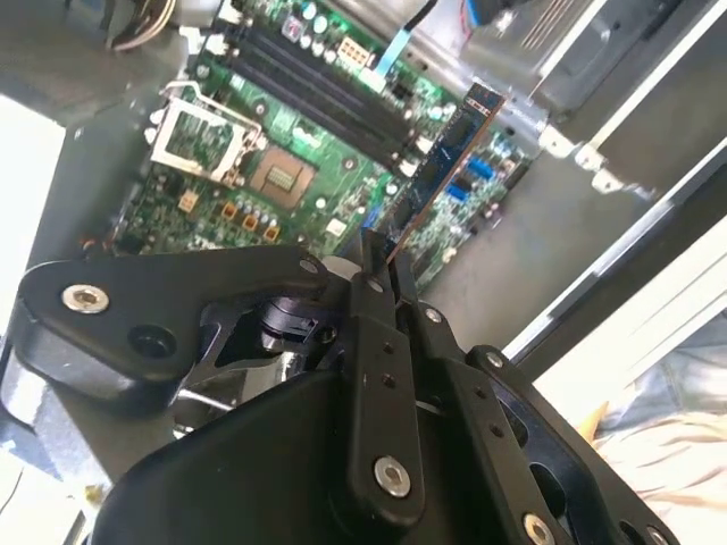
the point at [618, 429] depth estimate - 85.6 cm
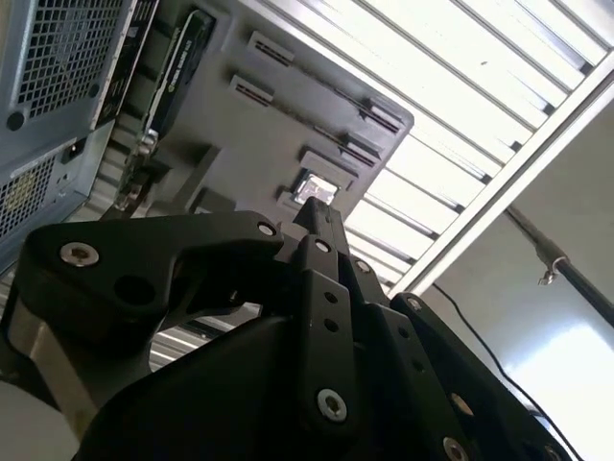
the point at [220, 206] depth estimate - 36.5 cm
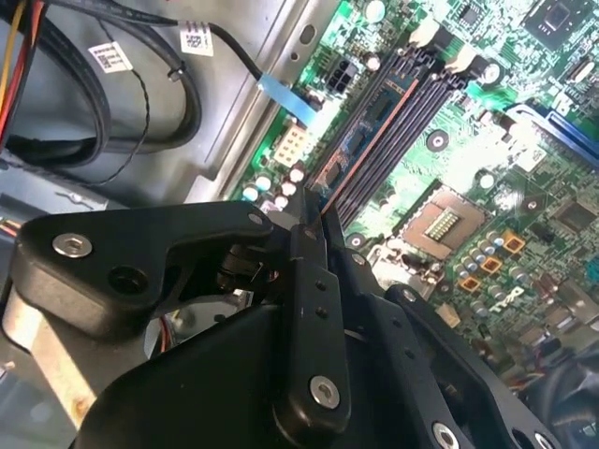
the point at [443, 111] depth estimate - 18.9 cm
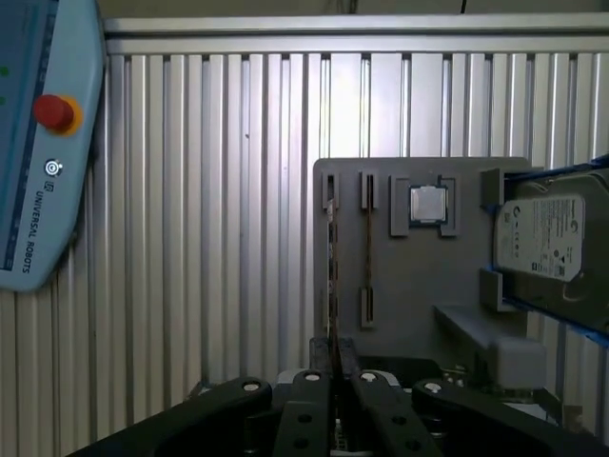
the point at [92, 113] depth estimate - 35.0 cm
